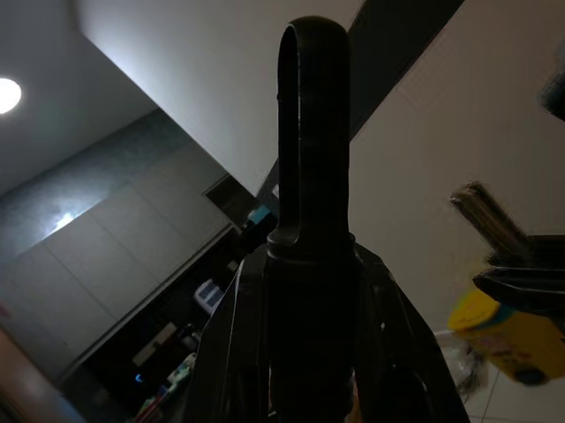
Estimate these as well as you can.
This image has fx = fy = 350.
Prompt: Give me the direct distance from the point at (249,304) to the point at (222,306). Use mm.
Response: 12 mm

Prompt: Tell me how far into the scene the point at (297,126) sits, measured from the camera. Use mm.
Response: 77 mm

Prompt: camera to the point at (249,304) distance pls
Use mm.
Response: 76 mm

Prompt: Where along the depth axis is the point at (464,336), counting from the camera in mm?
Response: 959 mm

Prompt: Need to know the nearer one: the point at (472,326) or the point at (222,306).
Response: The point at (222,306)

Prompt: what is distance of the point at (372,296) to the camera
Use mm.
Response: 75 mm

Prompt: please estimate depth for the point at (385,317)
Use mm.
Response: 70 mm

Prompt: If I drew a straight line from the point at (464,336) to the point at (385,317), how long would it be in mm?
Response: 1058 mm

